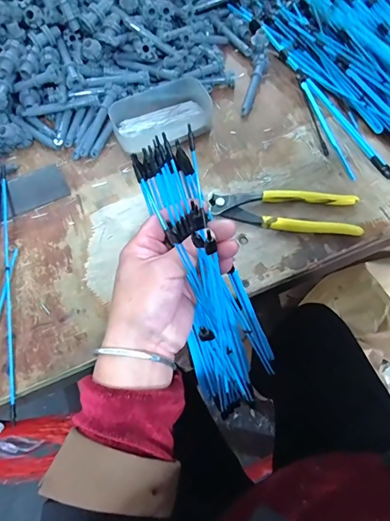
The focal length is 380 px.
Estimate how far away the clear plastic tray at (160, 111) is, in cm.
46.3
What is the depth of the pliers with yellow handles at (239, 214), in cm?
41.5
